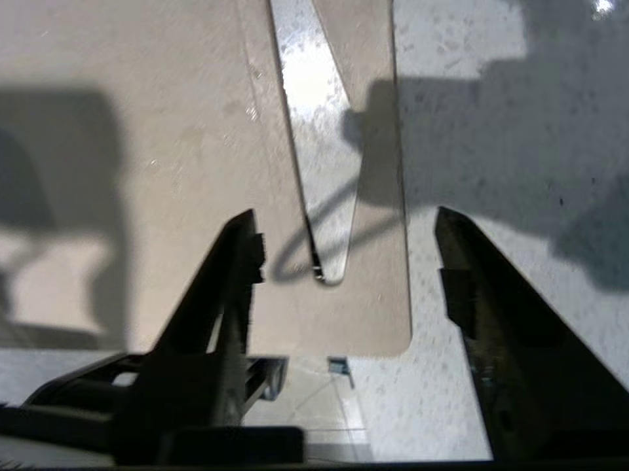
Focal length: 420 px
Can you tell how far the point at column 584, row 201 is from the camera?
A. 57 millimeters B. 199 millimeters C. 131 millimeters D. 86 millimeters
B
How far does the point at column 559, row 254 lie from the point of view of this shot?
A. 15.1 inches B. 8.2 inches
B
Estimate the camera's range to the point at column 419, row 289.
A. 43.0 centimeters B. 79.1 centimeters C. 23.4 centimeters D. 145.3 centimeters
C
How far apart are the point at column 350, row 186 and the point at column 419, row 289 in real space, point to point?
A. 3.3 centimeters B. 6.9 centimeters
B
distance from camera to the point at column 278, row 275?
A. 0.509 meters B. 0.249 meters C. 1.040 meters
B
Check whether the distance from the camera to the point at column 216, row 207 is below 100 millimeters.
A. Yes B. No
B
